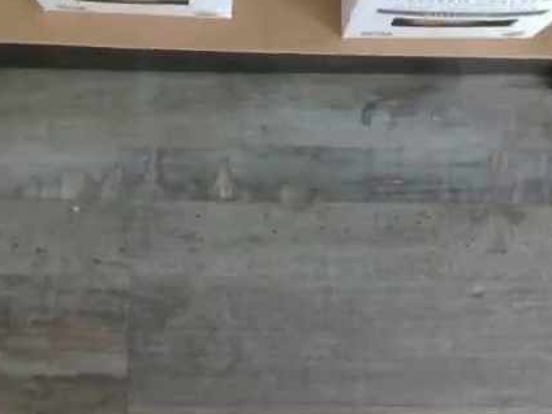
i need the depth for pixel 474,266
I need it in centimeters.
57.0 centimeters
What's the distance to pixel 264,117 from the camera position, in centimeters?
57.1 centimeters
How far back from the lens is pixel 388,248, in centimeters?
56.7 centimeters
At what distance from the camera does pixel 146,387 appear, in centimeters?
55.2 centimeters
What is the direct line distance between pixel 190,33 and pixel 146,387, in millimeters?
247 millimeters
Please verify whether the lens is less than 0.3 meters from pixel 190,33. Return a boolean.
false
